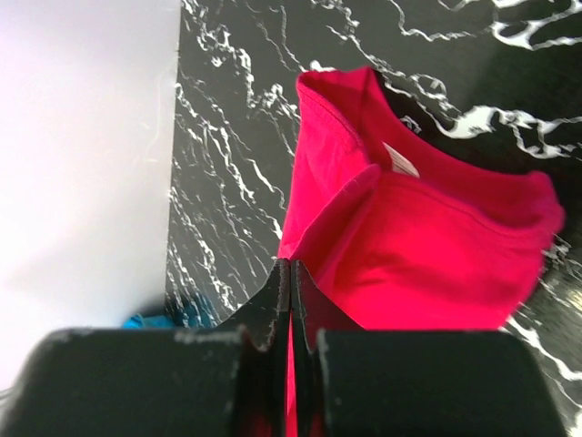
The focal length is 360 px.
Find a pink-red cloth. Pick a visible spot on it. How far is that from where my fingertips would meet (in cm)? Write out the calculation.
Where the fingertips would meet: pixel (290, 269), depth: about 14.9 cm
Pink-red cloth: pixel (416, 238), depth: about 22.1 cm
Forward = object depth - fingertip depth = 22.1 - 14.9 = 7.2 cm
Right of the fingertips: about 7.8 cm
Down from the fingertips: about -0.9 cm
Total distance = sqrt(forward^2 + right^2 + down^2) = sqrt(7.2^2 + 7.8^2 + (-0.9)^2) = 10.7 cm
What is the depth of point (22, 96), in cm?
47.3
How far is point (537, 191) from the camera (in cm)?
17.5
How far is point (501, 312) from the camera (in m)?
0.19
